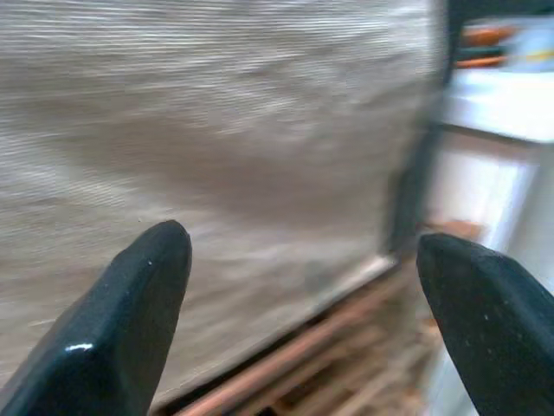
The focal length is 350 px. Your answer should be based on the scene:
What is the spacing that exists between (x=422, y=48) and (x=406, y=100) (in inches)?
1.48

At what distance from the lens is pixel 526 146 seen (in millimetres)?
437

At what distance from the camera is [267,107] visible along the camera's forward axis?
0.205 meters

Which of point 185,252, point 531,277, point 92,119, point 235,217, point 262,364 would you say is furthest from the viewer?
point 262,364

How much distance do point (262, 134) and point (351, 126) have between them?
0.075 m

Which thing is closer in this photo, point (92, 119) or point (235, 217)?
point (92, 119)

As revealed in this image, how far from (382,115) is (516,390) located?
0.749 ft

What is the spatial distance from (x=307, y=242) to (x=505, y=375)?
0.219 meters

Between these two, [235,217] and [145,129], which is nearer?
[145,129]

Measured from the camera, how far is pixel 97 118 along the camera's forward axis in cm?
15.9

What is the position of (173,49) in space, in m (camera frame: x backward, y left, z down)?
(-0.164, 0.050, -0.074)

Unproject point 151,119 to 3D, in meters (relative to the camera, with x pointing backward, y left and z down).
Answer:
(-0.172, 0.063, -0.043)

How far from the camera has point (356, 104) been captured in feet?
0.801

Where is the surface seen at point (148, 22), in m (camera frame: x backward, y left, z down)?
(-0.153, 0.057, -0.081)

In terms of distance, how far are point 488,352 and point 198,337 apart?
217mm

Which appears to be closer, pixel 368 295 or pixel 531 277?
pixel 531 277

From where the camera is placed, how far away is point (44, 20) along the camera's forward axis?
0.133 metres

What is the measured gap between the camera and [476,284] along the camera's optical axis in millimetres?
73

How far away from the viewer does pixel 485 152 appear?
1.566ft

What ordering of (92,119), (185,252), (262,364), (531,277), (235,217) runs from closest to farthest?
(531,277) → (185,252) → (92,119) → (235,217) → (262,364)

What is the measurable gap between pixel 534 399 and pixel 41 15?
184 mm

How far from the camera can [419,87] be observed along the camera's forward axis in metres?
0.274

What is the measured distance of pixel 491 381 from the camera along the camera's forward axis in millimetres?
69
